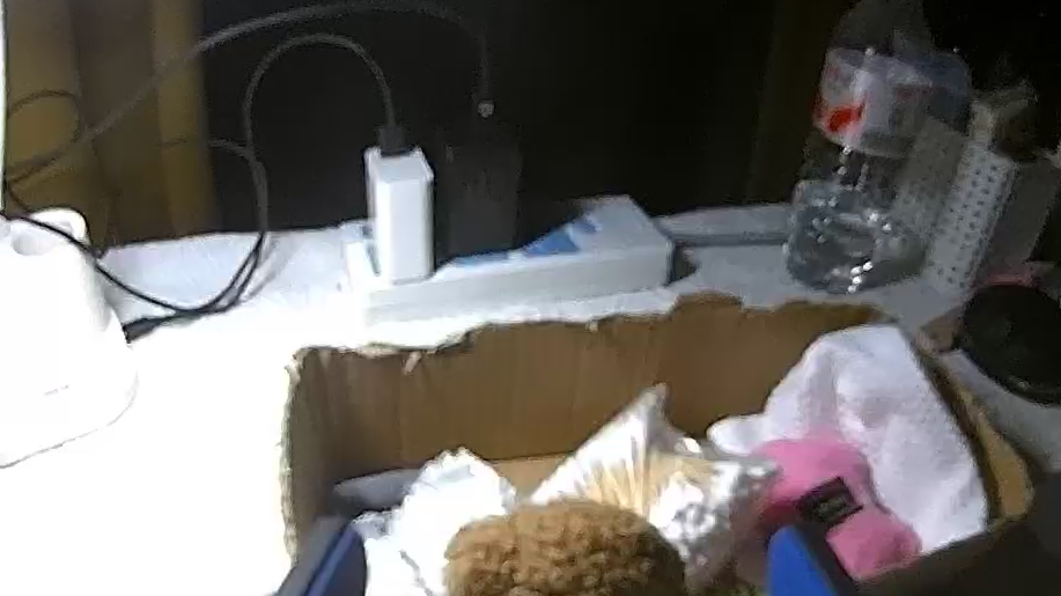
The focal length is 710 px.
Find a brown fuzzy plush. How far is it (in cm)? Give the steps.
Position in the image: (562, 572)
Edge pixels: (447, 591), (681, 558)
Apparent size = sqrt((681 - 447)^2 + (591 - 558)^2) = 236 px
Actual size: about 5.9 cm
Distance = focal length * actual size / apparent size = 710 * 5.9 / 236 = 17.8 cm
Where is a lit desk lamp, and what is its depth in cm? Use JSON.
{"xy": [30, 347], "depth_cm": 27.5}
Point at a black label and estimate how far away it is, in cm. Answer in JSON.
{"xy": [834, 503], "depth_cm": 24.4}
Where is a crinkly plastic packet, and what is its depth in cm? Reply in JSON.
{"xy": [661, 482], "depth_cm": 23.4}
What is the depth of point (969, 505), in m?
0.23
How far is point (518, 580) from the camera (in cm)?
16.4
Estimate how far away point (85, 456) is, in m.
0.27
